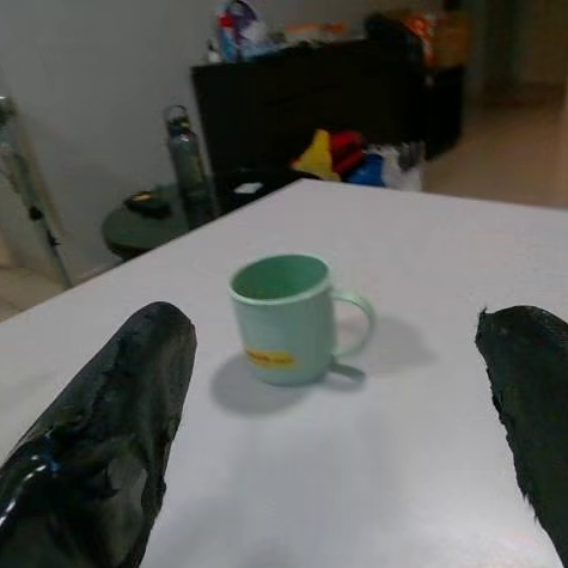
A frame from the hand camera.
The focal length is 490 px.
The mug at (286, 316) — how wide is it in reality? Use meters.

0.099 m.

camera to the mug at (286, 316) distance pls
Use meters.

0.311 m.

